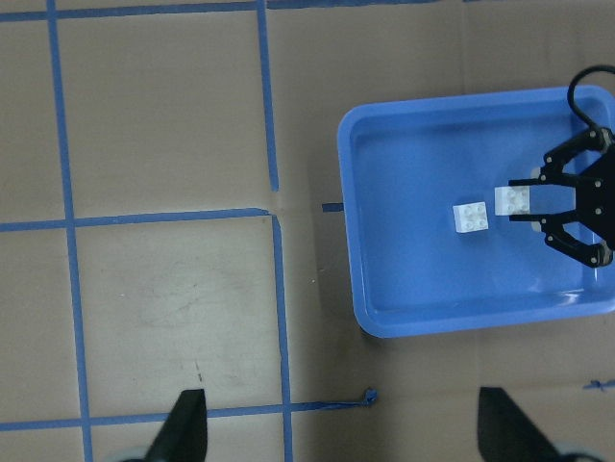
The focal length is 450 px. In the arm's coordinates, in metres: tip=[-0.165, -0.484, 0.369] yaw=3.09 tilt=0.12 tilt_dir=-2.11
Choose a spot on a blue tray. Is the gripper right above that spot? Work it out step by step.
Blue tray: at (419, 158)
Spot straight below the gripper: (305, 279)
Gap right in the picture ≈ 0.142 m
Gap up in the picture ≈ 0.144 m
Picture right, in the arm's axes = (cos(yaw), sin(yaw)) = (cos(3.09), sin(3.09)) = (-0.999, 0.052)
Picture up, in the arm's axes = (-sin(yaw), cos(yaw)) = (-0.052, -0.999)
Move = gap right × picture right + gap up × picture up = 0.142 × (-0.999, 0.052) + 0.144 × (-0.052, -0.999) = (-0.149, -0.136) m
Goal = tip + move = (-0.165, -0.484) + (-0.149, -0.136) = (-0.314, -0.620) m
Distance to move = √((-0.149)² + (-0.136)²) = 0.202 m
Lined up (within 0.02 m)? 0.202 ≥ 0.02, so no
